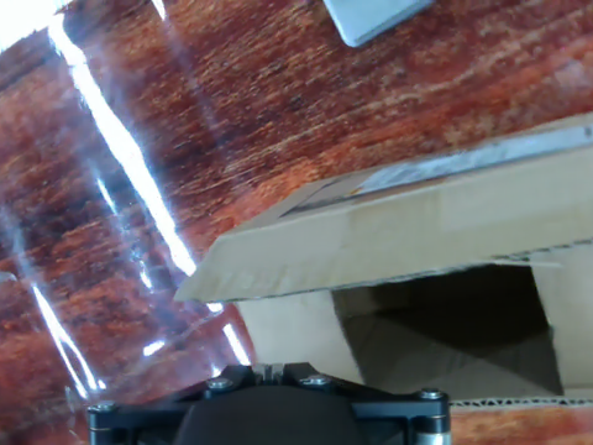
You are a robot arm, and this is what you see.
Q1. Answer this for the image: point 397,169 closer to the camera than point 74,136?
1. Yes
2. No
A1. 1

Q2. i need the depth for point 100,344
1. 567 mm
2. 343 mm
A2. 1

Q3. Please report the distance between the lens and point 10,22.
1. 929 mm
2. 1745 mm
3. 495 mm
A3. 3

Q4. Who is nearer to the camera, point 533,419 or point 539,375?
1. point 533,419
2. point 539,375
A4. 2

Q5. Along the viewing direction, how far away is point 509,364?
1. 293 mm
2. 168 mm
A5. 1

